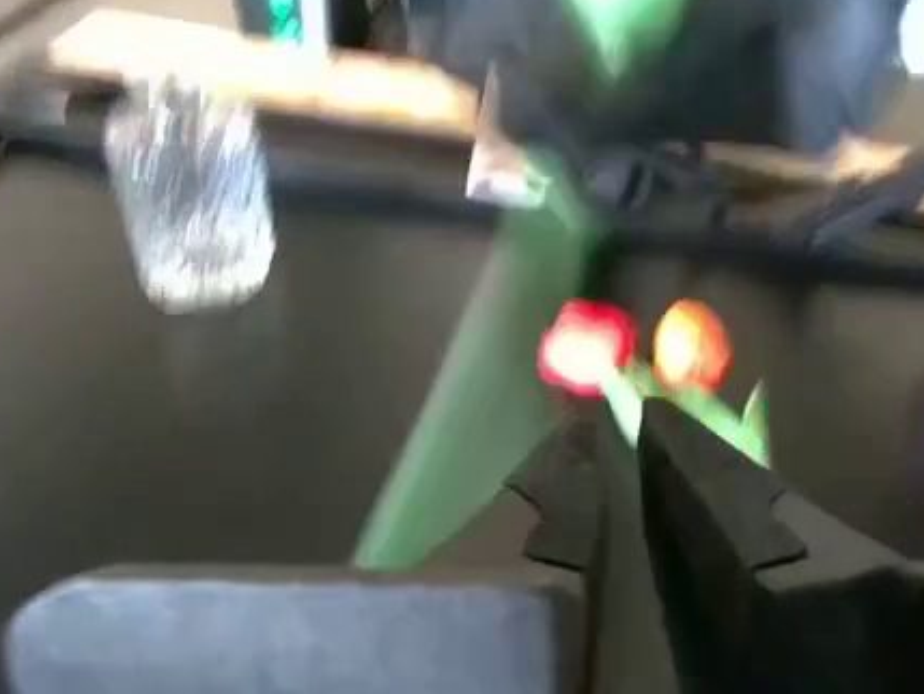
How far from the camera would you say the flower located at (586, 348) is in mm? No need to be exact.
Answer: I'd say 339 mm.
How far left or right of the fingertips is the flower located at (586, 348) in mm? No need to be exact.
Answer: Maybe 1 mm left.
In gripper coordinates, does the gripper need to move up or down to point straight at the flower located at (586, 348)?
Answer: Move down.
